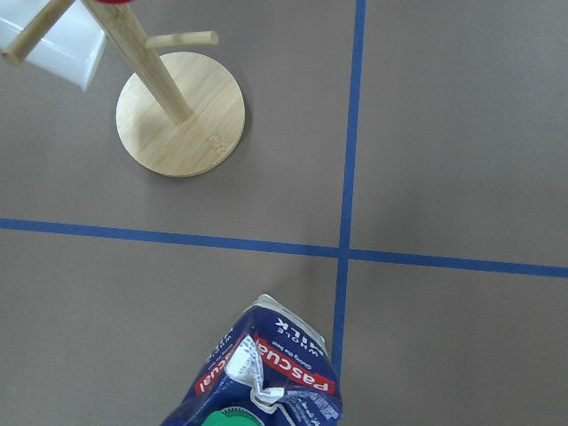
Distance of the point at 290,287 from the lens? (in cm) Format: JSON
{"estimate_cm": 39.8}
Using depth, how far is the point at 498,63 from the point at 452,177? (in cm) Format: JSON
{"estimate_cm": 13.1}
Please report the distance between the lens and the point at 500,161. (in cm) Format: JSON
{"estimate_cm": 41.2}
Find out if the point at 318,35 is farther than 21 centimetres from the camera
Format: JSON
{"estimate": true}
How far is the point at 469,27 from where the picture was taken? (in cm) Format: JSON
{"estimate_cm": 43.0}
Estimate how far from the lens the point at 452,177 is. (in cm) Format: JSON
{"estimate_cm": 41.0}
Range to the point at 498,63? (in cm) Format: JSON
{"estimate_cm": 42.5}
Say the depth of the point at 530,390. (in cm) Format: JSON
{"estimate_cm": 38.4}
